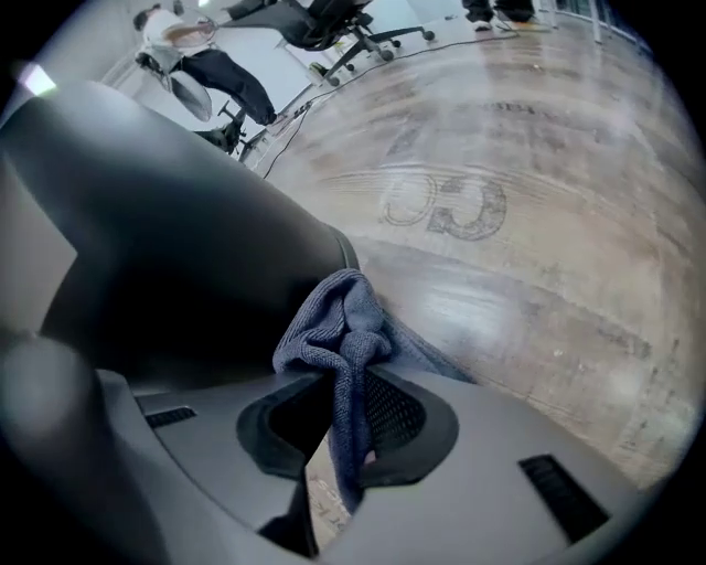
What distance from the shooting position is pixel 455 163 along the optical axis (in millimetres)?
126

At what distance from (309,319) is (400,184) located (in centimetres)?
15.7

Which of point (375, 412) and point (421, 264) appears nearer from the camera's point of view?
point (375, 412)

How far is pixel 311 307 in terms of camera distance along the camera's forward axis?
103 millimetres

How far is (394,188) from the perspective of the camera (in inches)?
6.30

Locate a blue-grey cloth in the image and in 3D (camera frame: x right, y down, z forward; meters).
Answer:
(345, 326), at (-0.003, 0.029, 0.107)

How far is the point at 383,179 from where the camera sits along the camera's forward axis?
0.17 metres

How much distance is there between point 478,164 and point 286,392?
0.22 m

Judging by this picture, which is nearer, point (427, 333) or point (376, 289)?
point (427, 333)

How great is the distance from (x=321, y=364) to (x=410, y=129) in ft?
0.94

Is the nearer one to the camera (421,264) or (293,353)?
(293,353)

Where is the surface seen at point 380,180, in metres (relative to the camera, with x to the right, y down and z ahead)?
(0.034, -0.117, 0.176)

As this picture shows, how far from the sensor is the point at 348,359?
0.10 metres

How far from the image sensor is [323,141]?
1.073ft

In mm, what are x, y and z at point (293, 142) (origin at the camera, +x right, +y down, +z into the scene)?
(-212, -515, 499)

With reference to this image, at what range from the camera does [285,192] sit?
343 millimetres

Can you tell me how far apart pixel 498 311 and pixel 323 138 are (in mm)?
476

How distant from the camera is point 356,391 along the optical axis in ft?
0.31
